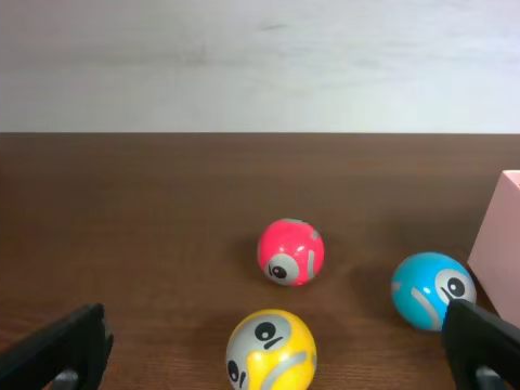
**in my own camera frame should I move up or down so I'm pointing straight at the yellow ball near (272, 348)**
Down, toward the yellow ball near (272, 348).

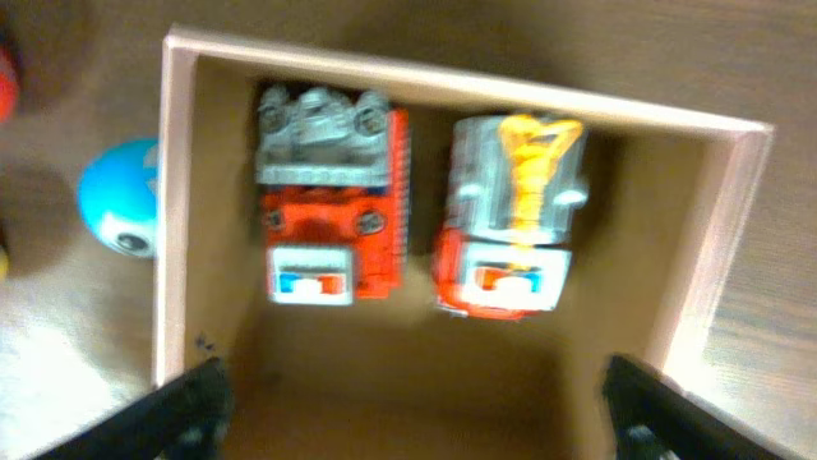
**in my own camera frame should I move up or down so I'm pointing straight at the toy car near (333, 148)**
Up, toward the toy car near (333, 148).

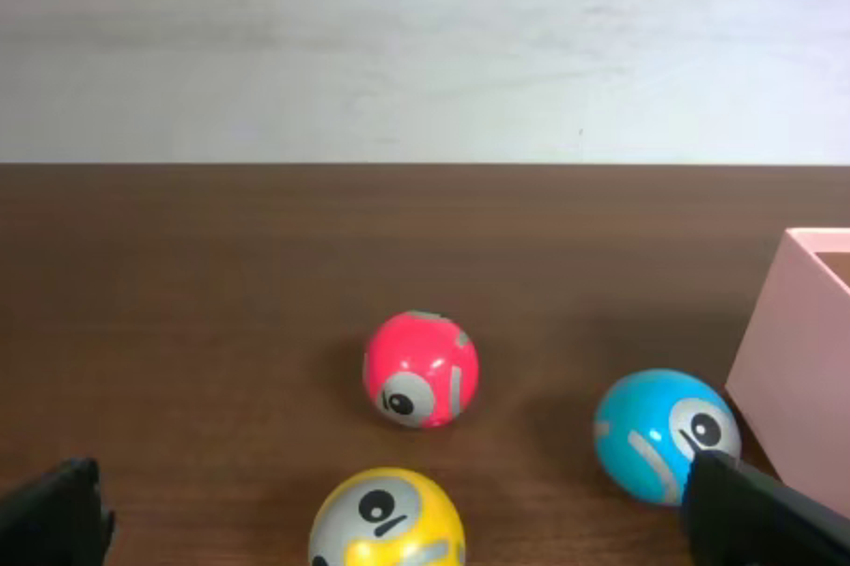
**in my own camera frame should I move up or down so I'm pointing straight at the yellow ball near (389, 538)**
Down, toward the yellow ball near (389, 538).

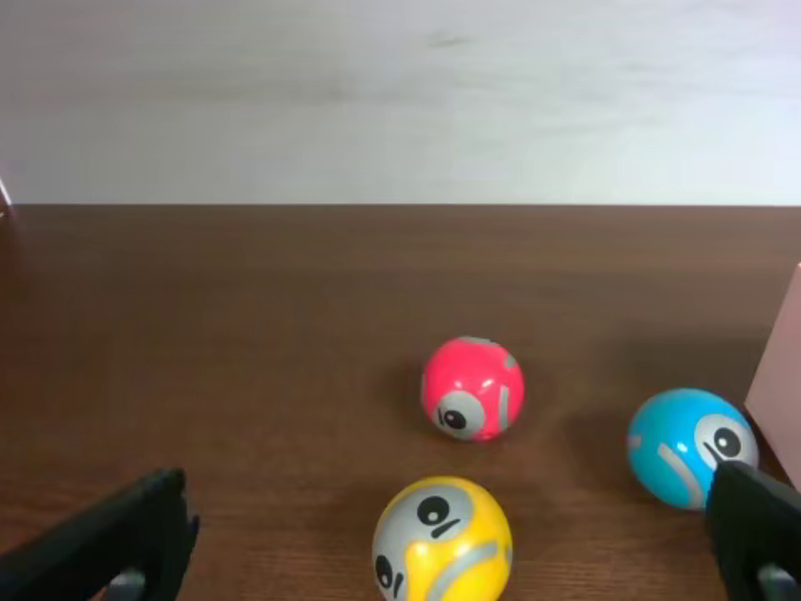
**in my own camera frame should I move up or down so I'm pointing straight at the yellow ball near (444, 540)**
Down, toward the yellow ball near (444, 540).

